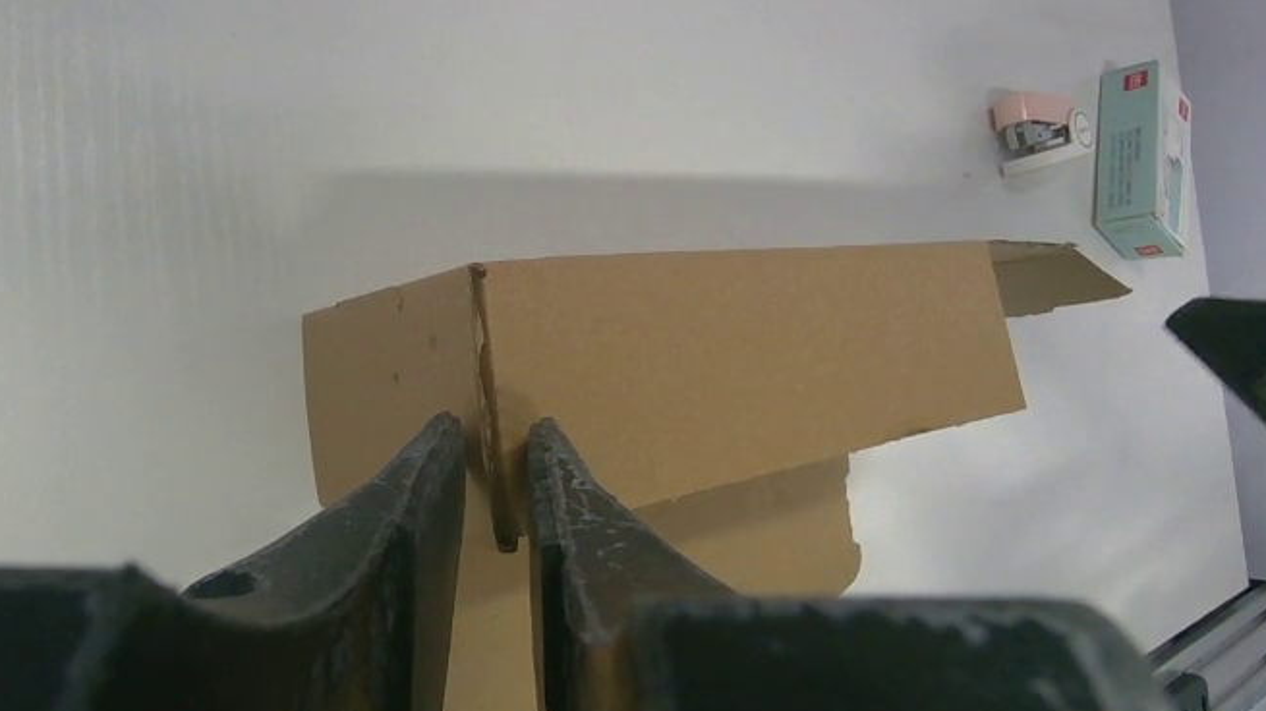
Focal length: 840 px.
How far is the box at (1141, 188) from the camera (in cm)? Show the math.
Actual size ≈ 12.3 cm
Edge pixels: (1139, 258), (1147, 63)
Size in pixels = √((1147 − 1139)² + (258 − 63)²) = 195 px
Distance = focal length × actual size / size in pixels = 840 × 12.3 / 195 = 53.0 cm
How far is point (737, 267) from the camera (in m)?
0.182
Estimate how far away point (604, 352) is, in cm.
16.0
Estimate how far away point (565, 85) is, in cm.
27.9
